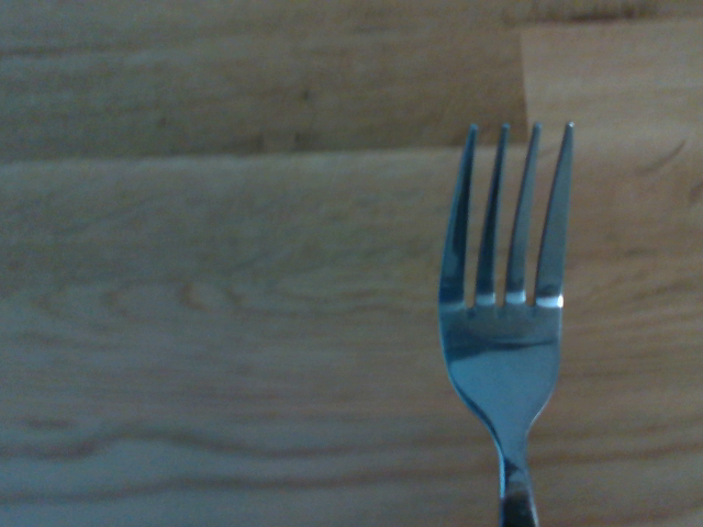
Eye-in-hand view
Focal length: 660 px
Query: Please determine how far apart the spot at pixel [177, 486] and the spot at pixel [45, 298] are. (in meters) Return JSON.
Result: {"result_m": 0.081}
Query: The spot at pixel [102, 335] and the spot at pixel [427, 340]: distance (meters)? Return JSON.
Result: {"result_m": 0.112}
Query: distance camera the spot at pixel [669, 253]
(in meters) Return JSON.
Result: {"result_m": 0.224}
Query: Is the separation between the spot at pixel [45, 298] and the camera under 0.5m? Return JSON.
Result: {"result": true}
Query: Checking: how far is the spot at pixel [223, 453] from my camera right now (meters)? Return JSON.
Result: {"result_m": 0.222}
